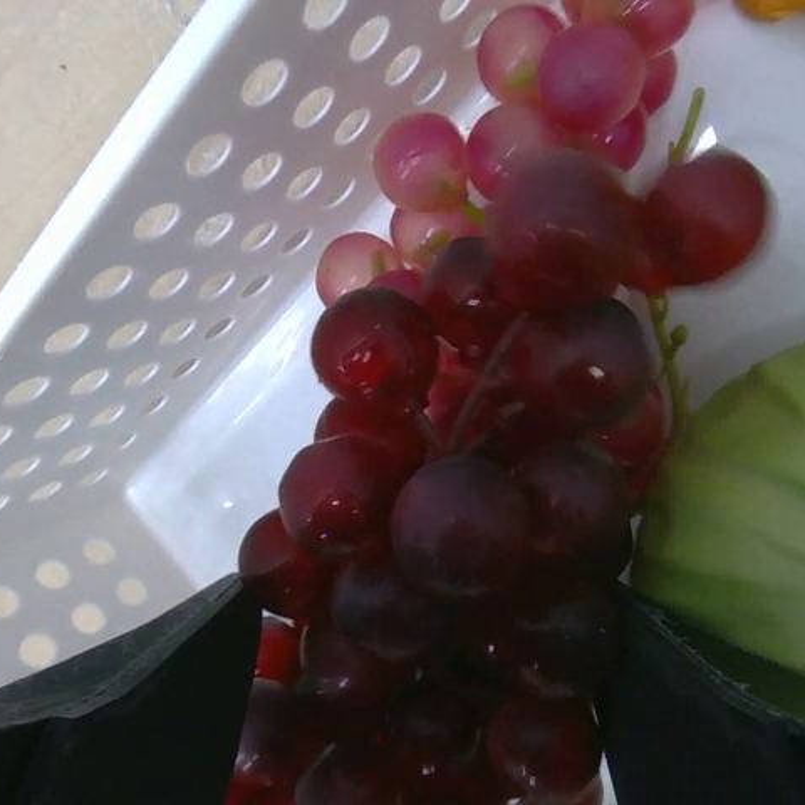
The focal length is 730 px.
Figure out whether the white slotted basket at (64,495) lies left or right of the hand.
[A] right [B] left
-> B
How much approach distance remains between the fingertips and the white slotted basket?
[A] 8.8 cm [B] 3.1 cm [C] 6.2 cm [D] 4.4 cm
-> D
